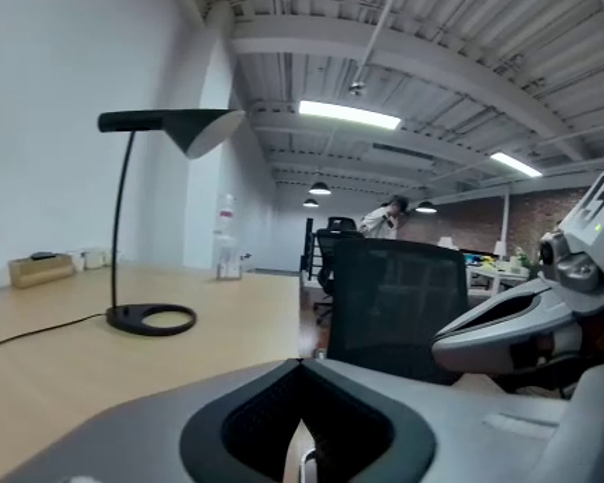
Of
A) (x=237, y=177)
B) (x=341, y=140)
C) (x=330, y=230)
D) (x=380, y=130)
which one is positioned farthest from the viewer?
(x=341, y=140)

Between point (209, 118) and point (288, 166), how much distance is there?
4.474 metres

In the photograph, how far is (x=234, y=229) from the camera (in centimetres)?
312.4

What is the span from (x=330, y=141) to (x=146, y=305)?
167.20 inches

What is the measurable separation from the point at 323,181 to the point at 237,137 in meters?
2.466

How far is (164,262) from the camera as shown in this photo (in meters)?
1.257

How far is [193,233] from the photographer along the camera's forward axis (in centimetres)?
140.6

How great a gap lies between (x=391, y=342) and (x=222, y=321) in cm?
48.6

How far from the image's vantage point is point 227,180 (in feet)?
8.730

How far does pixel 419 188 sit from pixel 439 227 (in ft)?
3.844

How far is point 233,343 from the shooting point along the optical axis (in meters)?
0.361

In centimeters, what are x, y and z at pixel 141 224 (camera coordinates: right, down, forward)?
(-103.7, -12.7, 116.7)

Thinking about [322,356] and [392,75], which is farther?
[392,75]

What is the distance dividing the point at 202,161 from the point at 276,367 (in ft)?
5.488

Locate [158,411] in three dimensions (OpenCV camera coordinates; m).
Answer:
(-0.049, 0.058, 0.049)

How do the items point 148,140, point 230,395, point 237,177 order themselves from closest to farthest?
point 230,395 → point 148,140 → point 237,177

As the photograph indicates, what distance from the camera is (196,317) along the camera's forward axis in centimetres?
44.0

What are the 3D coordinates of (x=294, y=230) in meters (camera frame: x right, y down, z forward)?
(-0.177, -0.263, 4.911)

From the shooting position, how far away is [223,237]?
213.5 centimetres

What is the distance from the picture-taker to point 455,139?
331.6 cm

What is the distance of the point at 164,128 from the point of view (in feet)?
1.224

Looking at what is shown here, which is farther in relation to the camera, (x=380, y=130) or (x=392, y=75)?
(x=380, y=130)

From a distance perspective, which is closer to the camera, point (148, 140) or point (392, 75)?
point (148, 140)
